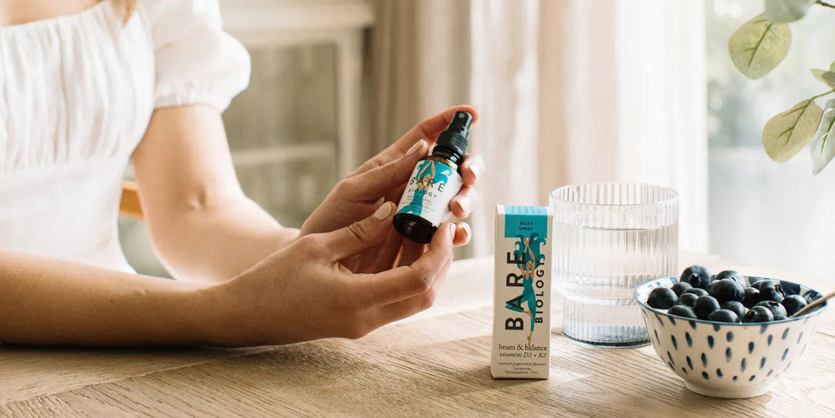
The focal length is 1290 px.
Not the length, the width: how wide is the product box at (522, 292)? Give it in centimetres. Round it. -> approx. 4 centimetres
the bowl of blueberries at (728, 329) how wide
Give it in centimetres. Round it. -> approx. 10 centimetres
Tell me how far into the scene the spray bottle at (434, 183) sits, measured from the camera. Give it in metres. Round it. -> approx. 0.85 metres
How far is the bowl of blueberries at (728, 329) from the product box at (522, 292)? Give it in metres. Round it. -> approx. 0.14 metres
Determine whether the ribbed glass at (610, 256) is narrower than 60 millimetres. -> no
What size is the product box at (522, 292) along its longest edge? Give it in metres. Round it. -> approx. 0.11 metres
